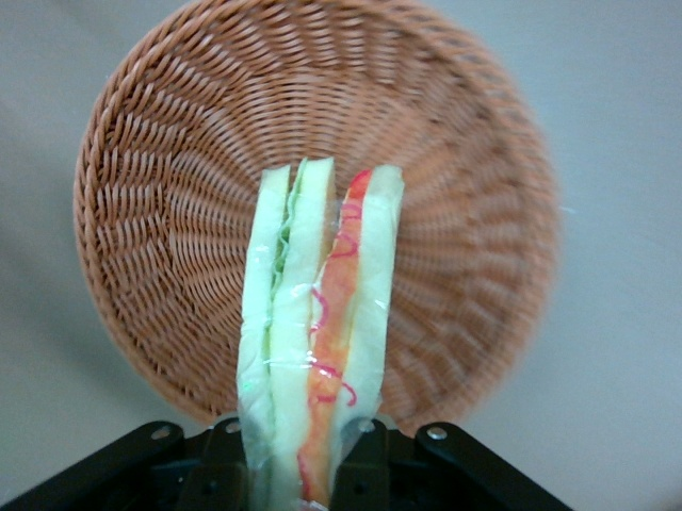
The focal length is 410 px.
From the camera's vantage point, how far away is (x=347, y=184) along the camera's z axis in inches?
10.21

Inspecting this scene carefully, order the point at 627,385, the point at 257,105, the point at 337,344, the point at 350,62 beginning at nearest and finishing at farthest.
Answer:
the point at 337,344, the point at 350,62, the point at 257,105, the point at 627,385

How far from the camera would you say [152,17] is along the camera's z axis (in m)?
0.276

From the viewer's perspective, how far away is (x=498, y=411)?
32.0 cm

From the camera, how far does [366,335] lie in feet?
0.419

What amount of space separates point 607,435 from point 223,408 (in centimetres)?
29.0

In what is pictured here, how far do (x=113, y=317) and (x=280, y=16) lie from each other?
0.216 meters

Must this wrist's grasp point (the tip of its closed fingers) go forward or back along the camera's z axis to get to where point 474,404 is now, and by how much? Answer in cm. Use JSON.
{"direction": "forward", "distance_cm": 9.4}

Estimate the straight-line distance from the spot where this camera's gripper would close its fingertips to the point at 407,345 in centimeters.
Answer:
14.7

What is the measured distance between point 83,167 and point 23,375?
23.2 centimetres

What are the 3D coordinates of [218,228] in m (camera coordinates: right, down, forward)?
(-0.089, -0.023, 0.293)

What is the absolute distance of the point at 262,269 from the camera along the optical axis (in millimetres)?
136

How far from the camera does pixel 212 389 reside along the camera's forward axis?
0.978ft

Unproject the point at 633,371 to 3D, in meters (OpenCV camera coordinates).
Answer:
(0.211, 0.080, 0.299)

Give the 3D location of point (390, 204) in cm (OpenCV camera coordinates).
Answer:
(1.7, -2.1, 15.1)

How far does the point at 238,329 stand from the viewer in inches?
12.44

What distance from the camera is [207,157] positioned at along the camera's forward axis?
283 mm

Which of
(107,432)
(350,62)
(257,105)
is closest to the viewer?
(350,62)

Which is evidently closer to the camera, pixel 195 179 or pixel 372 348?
pixel 372 348

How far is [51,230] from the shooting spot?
1.071ft

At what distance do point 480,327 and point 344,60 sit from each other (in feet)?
0.615

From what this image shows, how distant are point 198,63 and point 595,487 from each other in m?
0.422

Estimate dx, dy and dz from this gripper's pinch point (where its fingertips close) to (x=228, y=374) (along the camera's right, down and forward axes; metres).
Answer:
(-0.074, 0.032, 0.144)

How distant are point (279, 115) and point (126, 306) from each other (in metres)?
0.167

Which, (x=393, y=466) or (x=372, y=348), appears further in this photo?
(x=372, y=348)

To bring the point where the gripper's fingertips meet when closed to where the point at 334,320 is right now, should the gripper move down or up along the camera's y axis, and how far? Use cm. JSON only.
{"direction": "up", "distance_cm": 3.4}

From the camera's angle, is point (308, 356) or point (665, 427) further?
point (665, 427)
